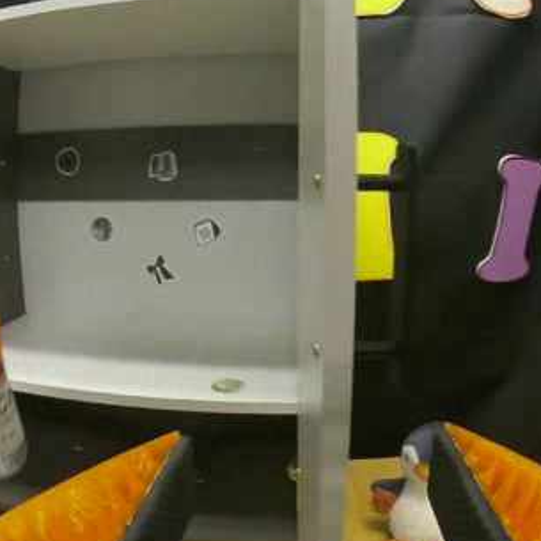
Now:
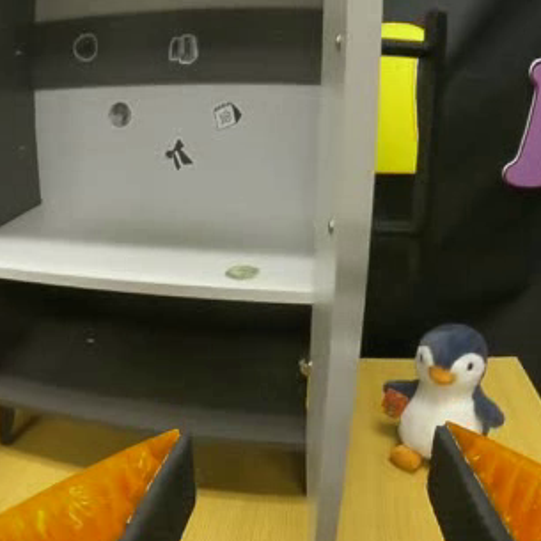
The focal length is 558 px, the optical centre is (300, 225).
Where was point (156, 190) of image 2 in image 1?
[140, 305]
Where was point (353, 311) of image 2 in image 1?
[341, 427]
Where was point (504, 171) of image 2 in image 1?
[479, 269]
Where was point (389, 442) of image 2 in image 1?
[380, 537]
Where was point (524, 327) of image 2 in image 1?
[508, 416]
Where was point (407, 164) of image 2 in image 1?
[384, 271]
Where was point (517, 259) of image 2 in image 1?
[497, 354]
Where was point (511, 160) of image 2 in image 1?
[485, 258]
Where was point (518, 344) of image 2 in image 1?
[503, 433]
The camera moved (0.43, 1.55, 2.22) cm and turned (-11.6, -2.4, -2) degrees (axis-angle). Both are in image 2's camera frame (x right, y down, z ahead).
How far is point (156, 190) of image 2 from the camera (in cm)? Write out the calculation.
In image 1: (140, 305)
Lens distortion: too large to triangulate
Estimated depth: about 82.8 cm
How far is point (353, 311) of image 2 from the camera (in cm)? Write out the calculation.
In image 1: (341, 427)
Lens distortion: too large to triangulate
Estimated depth: about 26.9 cm
